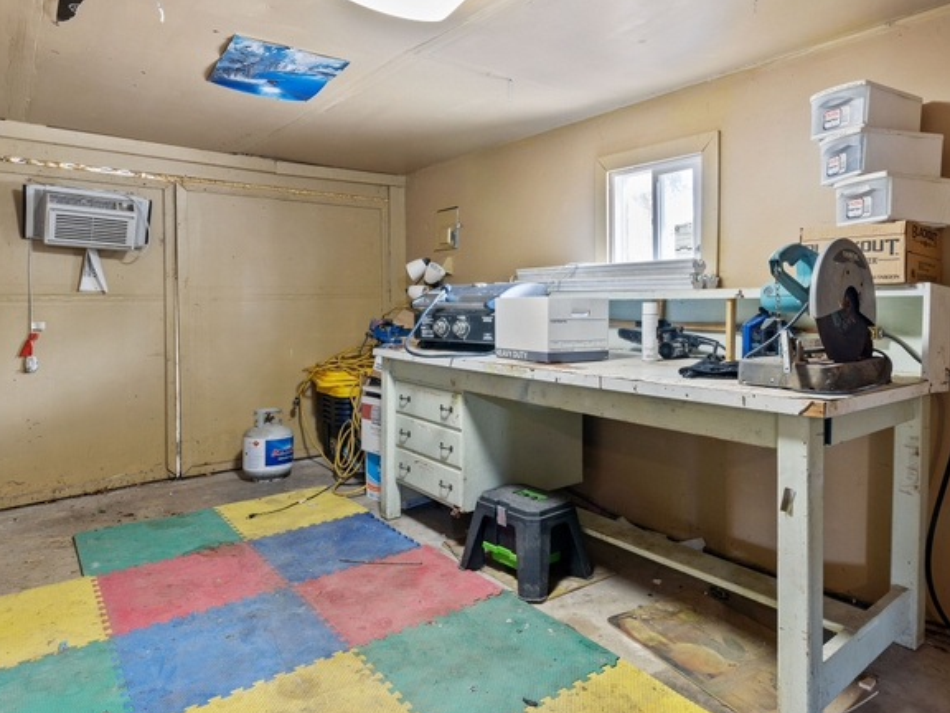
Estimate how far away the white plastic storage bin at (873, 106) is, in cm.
198.4
